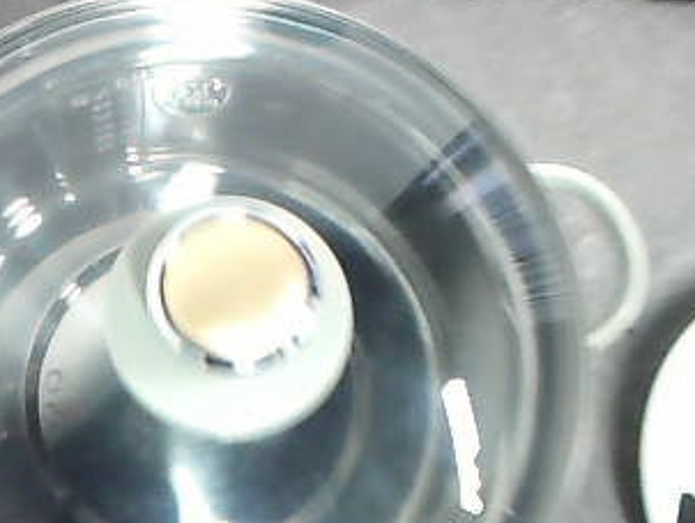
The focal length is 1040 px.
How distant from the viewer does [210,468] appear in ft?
1.369

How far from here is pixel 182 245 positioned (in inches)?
10.88

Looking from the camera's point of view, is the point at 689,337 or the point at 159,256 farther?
the point at 689,337

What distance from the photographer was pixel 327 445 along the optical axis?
0.431m

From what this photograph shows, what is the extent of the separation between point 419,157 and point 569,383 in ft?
0.319

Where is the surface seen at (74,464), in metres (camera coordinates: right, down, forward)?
(-0.108, 0.080, 0.410)

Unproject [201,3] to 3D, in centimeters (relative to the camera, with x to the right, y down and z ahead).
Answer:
(-5.0, -8.8, 35.5)

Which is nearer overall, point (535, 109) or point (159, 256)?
point (159, 256)

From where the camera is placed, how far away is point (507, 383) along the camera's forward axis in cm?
36.4

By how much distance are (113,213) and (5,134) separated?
2.72 inches

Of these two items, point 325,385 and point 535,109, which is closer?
point 325,385

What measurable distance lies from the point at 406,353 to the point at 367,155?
9.2 centimetres

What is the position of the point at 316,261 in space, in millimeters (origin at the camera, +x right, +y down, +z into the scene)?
(-9, 0, 298)

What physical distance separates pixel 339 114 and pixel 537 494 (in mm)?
151

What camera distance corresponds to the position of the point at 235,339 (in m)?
0.272

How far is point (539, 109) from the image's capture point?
53.5 centimetres

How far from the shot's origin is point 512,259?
364 mm

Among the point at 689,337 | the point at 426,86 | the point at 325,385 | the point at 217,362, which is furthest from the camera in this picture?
the point at 689,337

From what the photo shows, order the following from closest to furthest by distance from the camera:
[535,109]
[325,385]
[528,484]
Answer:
[325,385], [528,484], [535,109]

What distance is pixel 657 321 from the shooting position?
511 millimetres

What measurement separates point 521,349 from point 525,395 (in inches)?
0.63

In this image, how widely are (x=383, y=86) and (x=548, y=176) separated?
0.230 ft

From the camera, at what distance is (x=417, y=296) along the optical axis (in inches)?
17.36
